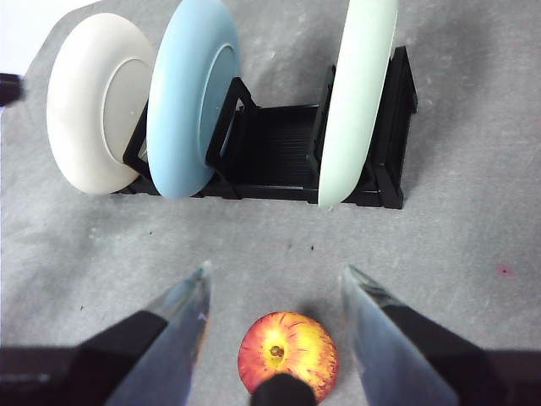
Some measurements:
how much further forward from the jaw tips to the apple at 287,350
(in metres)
0.104 m
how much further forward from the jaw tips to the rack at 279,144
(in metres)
0.318 m
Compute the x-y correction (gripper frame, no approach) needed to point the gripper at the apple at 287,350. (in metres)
0.008 m to the right; 0.128 m down
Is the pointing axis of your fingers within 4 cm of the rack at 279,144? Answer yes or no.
yes
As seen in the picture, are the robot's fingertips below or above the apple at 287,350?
above
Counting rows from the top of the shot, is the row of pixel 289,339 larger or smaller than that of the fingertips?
larger
